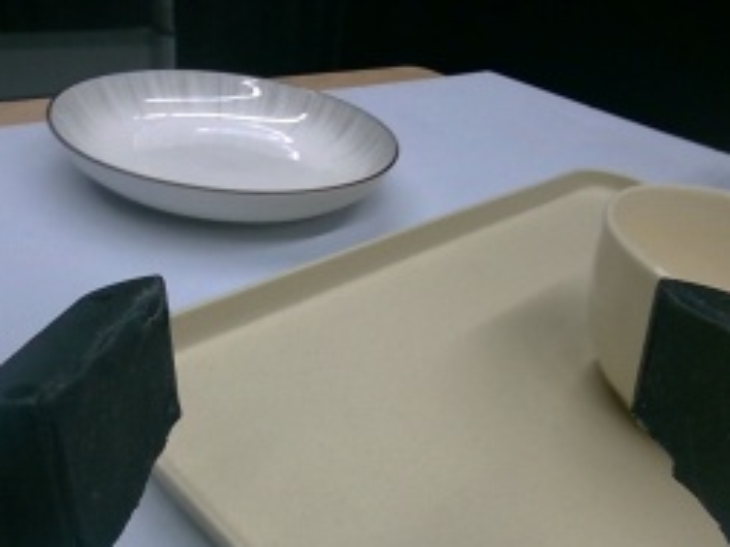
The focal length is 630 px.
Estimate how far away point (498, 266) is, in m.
0.312
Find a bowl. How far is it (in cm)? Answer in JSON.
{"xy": [219, 146], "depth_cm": 37.3}
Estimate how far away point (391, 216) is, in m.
0.343
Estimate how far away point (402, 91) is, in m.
0.570
